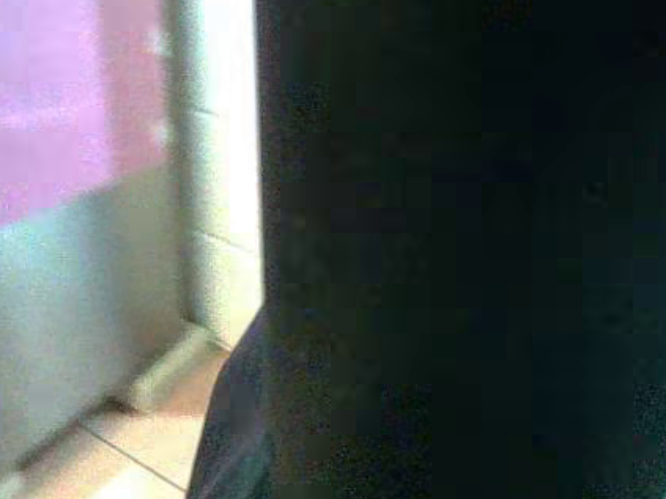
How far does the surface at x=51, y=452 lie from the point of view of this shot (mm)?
997

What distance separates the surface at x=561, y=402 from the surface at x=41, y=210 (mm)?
880

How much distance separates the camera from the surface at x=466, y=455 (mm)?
66

